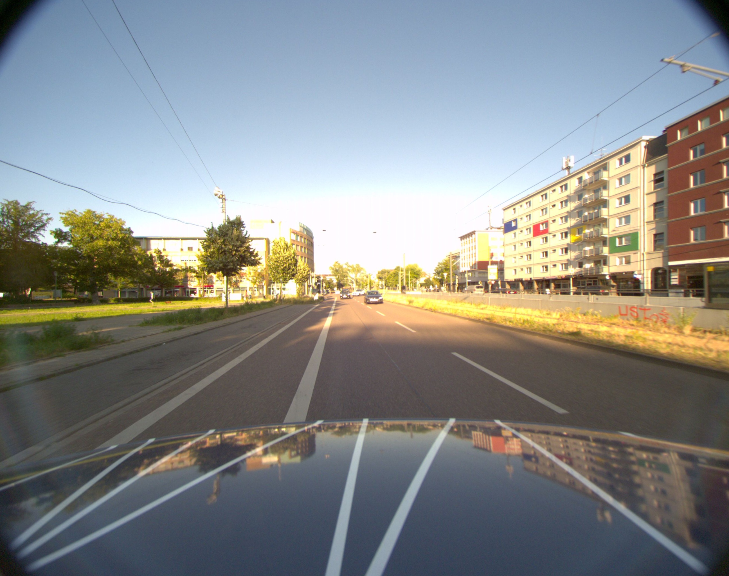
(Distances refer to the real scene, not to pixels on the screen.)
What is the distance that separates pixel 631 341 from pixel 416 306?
13.3 m

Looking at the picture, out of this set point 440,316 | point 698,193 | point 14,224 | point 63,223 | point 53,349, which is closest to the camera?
point 53,349

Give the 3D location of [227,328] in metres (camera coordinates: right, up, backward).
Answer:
(-6.33, -1.73, -11.70)

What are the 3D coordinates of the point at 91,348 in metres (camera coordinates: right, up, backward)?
(-7.22, -1.52, -6.74)

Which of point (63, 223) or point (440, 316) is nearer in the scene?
point (440, 316)

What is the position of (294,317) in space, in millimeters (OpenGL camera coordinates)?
(-4762, -1735, -16963)

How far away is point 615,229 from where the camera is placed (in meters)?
37.1

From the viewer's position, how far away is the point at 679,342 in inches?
253

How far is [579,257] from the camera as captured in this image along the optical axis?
4285 centimetres

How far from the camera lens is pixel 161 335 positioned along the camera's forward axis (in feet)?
30.0

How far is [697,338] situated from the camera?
679cm

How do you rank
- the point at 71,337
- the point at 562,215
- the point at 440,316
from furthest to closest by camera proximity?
the point at 562,215
the point at 440,316
the point at 71,337

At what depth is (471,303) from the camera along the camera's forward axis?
18522 millimetres

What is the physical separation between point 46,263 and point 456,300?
5650 cm

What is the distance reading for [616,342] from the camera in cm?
638

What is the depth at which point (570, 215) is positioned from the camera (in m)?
44.4

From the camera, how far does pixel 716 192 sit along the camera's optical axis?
27.0 meters

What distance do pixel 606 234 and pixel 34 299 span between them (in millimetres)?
80040

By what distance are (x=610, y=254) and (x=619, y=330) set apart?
4105 centimetres

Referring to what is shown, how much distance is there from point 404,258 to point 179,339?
3565 centimetres

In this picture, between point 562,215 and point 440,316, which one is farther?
point 562,215

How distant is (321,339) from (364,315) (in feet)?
22.3

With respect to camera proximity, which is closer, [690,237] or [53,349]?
[53,349]
